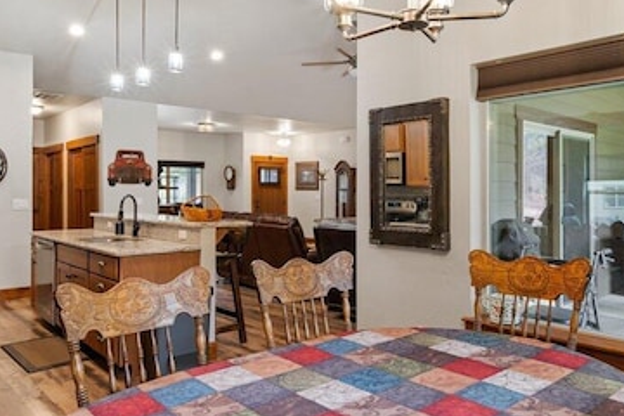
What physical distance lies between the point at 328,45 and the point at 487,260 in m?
5.90

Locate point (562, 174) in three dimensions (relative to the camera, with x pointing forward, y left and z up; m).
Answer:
(2.92, -1.47, 0.20)

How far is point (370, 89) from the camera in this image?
356 centimetres

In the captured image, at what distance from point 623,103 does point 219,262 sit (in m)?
3.33

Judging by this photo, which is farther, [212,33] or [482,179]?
[212,33]

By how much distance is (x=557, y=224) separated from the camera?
9.61 feet

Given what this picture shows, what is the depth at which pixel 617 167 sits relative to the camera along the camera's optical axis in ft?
8.61

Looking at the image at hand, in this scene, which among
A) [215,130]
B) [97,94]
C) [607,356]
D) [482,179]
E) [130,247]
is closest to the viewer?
[607,356]

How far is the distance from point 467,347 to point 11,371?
352 centimetres

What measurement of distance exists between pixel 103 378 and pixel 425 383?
114 inches

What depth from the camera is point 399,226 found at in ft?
11.0

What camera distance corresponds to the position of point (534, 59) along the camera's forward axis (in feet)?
8.92

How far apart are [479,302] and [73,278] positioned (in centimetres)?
330

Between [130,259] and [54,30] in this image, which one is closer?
[130,259]

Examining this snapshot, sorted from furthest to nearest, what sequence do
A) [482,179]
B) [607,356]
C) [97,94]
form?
[97,94] → [482,179] → [607,356]

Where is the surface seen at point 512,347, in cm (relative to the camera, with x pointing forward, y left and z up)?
(178, -71, -49)

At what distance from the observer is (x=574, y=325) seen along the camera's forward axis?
2013mm

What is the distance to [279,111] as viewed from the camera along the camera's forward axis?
895 centimetres

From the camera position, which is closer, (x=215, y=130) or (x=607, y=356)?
(x=607, y=356)

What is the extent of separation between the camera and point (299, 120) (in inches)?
375

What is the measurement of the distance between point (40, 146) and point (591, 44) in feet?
34.0

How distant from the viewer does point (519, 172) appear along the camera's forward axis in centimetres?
306

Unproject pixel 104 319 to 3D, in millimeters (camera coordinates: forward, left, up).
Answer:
(1611, 625, -340)
